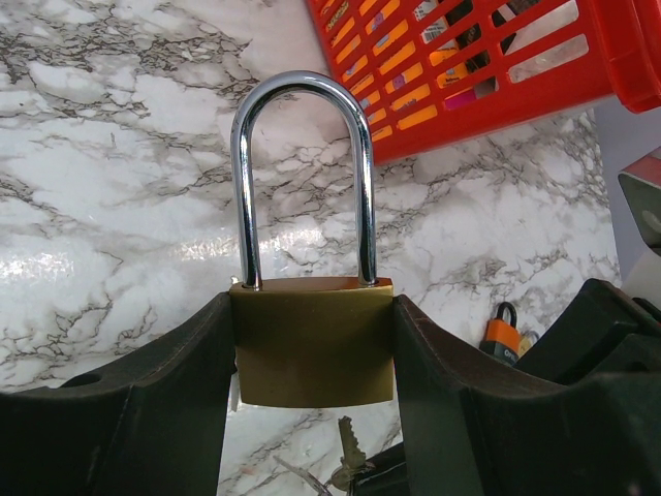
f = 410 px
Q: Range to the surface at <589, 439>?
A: 38 millimetres
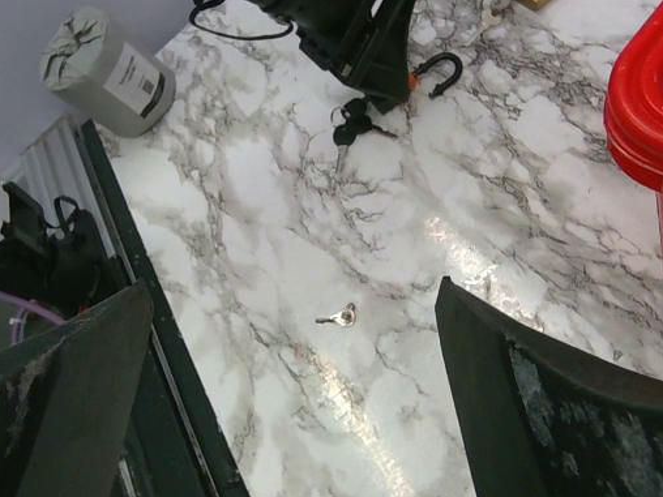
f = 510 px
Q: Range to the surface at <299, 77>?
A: 539 millimetres
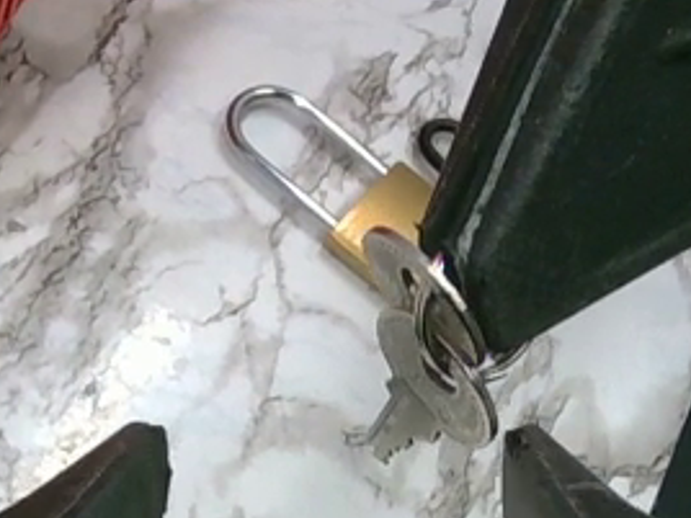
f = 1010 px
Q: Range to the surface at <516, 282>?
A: 109 millimetres
